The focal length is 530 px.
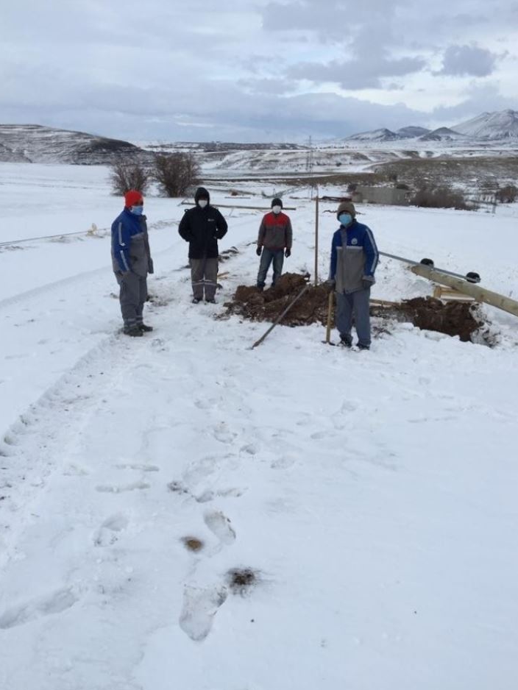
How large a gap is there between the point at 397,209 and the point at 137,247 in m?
26.4

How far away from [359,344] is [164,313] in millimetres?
2920

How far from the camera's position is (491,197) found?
4040 cm

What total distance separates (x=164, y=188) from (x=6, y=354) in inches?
1117

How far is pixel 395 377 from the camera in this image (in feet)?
19.1

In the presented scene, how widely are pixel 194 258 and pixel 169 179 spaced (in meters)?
25.1

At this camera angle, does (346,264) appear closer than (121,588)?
No

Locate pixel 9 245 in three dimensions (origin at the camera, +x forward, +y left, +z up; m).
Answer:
(12.56, 5.97, 2.38)

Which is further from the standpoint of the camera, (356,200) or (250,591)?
(356,200)

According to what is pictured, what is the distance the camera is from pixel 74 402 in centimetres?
481

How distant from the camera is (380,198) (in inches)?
1432

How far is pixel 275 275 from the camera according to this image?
9.07 meters

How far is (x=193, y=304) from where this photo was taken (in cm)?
831

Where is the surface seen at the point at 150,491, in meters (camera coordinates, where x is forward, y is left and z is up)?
(3.63, 0.75, -1.00)

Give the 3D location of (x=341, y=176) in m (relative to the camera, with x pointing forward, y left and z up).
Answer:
(61.62, -9.53, 19.63)

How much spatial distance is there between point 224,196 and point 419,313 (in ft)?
93.5

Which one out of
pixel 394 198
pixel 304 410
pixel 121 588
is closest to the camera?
pixel 121 588

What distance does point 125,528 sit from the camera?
3256 millimetres

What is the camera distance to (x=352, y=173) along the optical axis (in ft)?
228

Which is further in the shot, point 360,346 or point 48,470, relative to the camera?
point 360,346

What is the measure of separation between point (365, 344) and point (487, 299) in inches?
114

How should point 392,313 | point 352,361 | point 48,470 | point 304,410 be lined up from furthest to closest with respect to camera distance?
point 392,313
point 352,361
point 304,410
point 48,470

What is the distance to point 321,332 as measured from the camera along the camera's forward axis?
7219 millimetres
